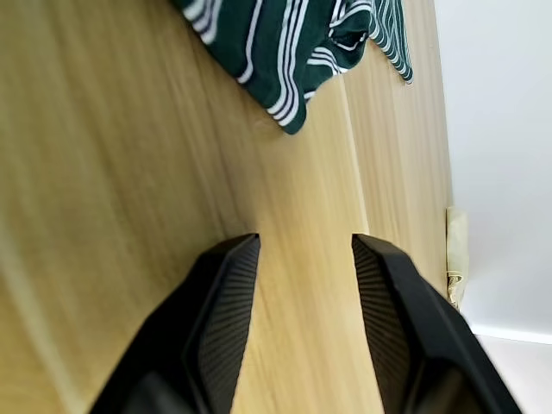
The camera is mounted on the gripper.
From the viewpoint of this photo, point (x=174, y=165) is 8.5 cm away.
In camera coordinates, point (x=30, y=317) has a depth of 6.7 cm.
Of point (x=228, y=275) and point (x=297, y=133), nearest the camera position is point (x=228, y=275).
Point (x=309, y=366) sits 14.5 cm from the camera.
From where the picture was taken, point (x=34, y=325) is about 6.8 cm away.
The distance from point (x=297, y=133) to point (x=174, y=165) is 7.2 cm.
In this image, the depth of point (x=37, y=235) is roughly 6.6 cm.
